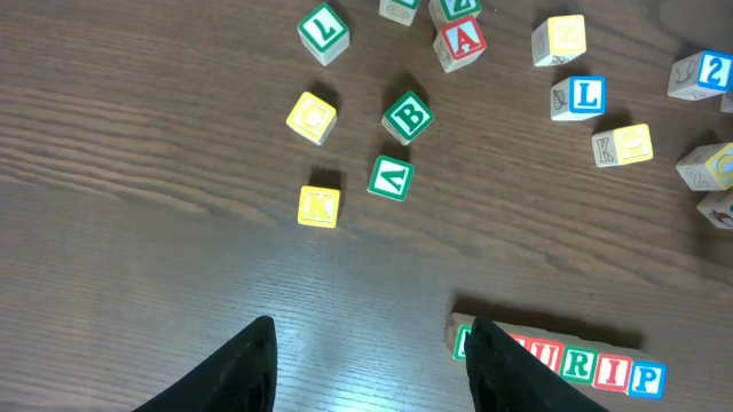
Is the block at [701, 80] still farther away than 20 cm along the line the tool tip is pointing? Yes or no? yes
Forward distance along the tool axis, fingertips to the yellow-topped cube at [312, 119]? 22.1 cm
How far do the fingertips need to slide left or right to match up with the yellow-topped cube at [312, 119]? left 4.4 cm
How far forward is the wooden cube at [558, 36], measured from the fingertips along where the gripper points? 25.6 cm
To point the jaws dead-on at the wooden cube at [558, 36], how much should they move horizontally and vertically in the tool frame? right 15.2 cm, up 6.5 cm
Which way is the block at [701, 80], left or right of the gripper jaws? right
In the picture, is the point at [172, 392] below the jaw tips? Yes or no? yes
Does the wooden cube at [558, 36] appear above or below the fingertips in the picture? above
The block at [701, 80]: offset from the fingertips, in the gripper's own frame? right 27.3 cm, up 3.2 cm, forward 24.6 cm
